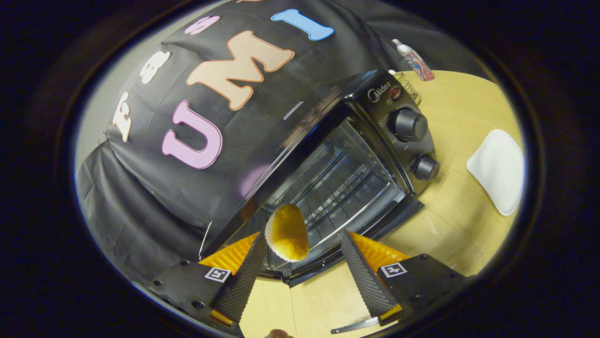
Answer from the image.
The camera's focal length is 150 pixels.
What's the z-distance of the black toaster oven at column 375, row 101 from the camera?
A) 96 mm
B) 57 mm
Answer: A
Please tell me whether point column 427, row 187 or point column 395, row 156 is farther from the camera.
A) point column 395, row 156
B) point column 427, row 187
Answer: B
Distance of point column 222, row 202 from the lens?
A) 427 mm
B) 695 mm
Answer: B
